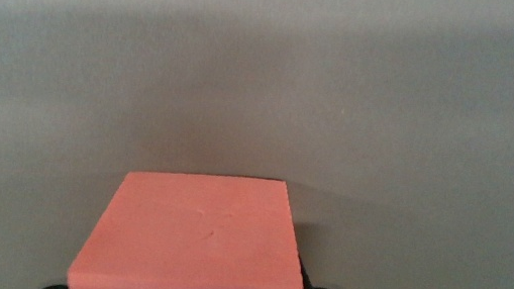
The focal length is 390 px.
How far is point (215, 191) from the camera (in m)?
0.140
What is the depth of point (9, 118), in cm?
15.0
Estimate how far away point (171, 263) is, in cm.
10.6
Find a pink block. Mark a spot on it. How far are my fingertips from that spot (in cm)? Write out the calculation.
Where the fingertips would meet: at (200, 269), depth: about 16.4 cm
Pink block: at (185, 273), depth: about 10.3 cm
Ahead = object depth - fingertip depth = 10.3 - 16.4 = -6.1 cm
Right of the fingertips: about 0.0 cm
Down from the fingertips: about -2.2 cm
Distance = sqrt(ahead^2 + right^2 + down^2) = sqrt((-6.1)^2 + 0.0^2 + (-2.2)^2) = 6.5 cm
